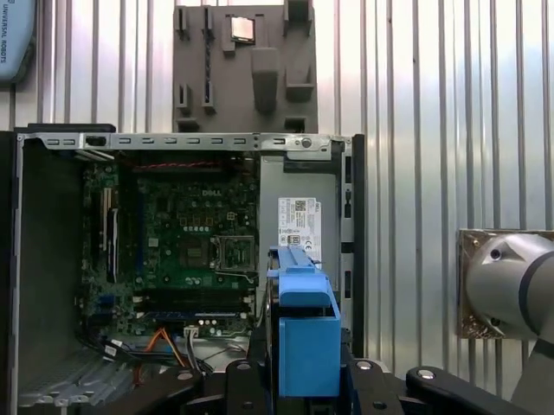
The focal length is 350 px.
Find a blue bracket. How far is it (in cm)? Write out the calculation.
Pixel: (308, 339)
Endpoints: (279, 324), (339, 318)
Span in pixels = sqrt((339 - 279)^2 + (324 - 318)^2) = 60 px
Actual span: about 2.0 cm
Depth = focal length * actual span / span in pixels = 350 * 2.0 / 60 = 11.7 cm
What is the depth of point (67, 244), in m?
0.44
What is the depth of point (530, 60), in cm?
51.9
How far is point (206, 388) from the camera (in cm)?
10.6
